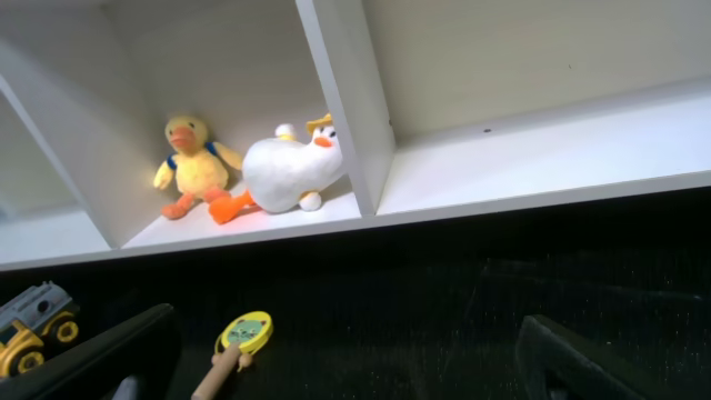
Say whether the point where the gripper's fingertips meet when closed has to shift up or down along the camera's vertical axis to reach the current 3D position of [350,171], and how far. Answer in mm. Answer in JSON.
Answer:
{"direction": "up", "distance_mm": 58}

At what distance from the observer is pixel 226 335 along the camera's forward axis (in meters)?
0.354

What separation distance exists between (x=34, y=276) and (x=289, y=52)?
61.2 centimetres

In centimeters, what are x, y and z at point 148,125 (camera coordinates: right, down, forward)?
(-27.2, -10.4, 47.9)

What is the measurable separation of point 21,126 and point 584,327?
0.818 metres

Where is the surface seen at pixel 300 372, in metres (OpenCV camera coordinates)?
(-0.045, 0.143, 0.306)

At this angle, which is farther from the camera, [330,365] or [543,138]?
[543,138]

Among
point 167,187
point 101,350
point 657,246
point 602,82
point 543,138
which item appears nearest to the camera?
point 101,350

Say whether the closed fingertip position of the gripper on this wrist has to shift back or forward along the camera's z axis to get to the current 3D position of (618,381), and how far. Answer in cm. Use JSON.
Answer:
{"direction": "back", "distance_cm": 3.5}

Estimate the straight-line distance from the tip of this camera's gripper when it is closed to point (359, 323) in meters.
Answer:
0.251

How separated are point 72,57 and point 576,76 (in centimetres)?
56.6

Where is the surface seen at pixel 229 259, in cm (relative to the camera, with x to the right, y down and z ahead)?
(-17.5, 7.9, 51.2)

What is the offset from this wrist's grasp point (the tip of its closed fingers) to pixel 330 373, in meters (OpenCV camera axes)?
(-0.019, 0.109, 0.197)

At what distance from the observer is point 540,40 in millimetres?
402

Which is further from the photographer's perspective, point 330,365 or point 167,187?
point 167,187

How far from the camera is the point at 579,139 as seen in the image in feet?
1.135

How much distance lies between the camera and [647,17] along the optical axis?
0.375 m

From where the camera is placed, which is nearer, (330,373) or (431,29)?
(330,373)

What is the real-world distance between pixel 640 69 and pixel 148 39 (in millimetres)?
582

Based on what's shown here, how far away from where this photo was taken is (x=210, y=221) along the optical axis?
1.358 feet

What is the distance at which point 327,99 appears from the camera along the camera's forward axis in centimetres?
28.0

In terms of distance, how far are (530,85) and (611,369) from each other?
1.410 ft

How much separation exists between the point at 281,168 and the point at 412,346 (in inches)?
7.84

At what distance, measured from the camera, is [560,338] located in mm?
83

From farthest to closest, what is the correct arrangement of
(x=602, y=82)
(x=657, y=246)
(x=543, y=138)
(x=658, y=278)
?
(x=602, y=82)
(x=543, y=138)
(x=657, y=246)
(x=658, y=278)

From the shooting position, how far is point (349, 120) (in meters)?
0.293

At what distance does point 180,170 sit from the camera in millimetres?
458
